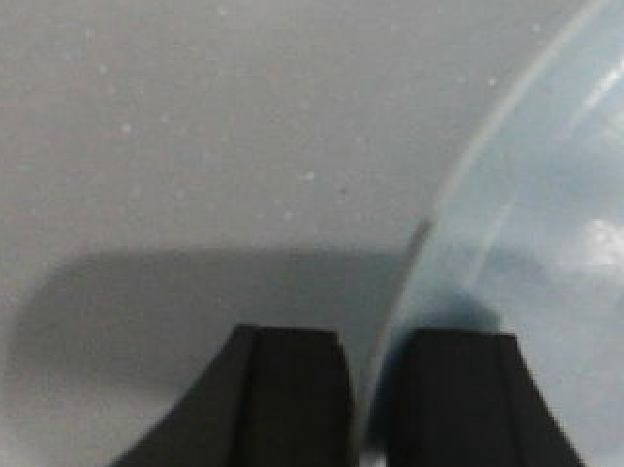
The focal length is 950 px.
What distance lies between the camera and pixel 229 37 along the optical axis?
10.9 cm

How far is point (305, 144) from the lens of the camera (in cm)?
11.4

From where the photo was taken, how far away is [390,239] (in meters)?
0.119

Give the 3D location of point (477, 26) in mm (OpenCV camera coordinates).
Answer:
(19, -24, 109)

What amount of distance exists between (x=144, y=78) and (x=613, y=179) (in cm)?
5.8

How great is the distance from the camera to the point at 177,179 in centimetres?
11.5

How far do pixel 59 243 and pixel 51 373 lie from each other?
18 mm

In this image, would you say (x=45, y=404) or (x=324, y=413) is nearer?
(x=324, y=413)

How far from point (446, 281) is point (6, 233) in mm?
54

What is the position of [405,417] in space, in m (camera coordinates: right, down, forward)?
(0.010, 0.019, 0.100)

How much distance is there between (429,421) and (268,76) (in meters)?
0.044

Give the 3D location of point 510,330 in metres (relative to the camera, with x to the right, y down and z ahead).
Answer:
(0.026, 0.012, 0.122)

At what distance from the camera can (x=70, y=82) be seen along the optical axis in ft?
0.362

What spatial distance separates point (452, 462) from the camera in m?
0.088

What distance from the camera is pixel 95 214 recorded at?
117 millimetres

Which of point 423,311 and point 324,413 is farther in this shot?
point 423,311

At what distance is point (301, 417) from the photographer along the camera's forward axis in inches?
3.79

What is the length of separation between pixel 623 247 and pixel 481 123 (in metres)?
0.024

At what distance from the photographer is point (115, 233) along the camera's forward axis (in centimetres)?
11.8

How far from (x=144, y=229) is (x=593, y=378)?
0.061 meters
